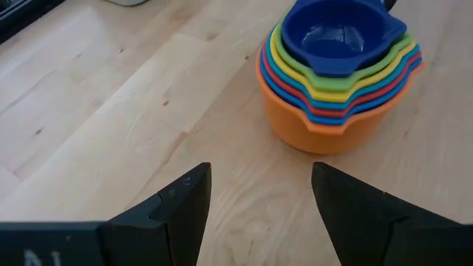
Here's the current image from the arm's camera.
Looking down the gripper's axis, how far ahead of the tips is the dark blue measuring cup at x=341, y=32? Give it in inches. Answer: 2.0 in.
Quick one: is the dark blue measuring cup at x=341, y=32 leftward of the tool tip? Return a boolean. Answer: False
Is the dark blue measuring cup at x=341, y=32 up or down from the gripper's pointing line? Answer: Up.
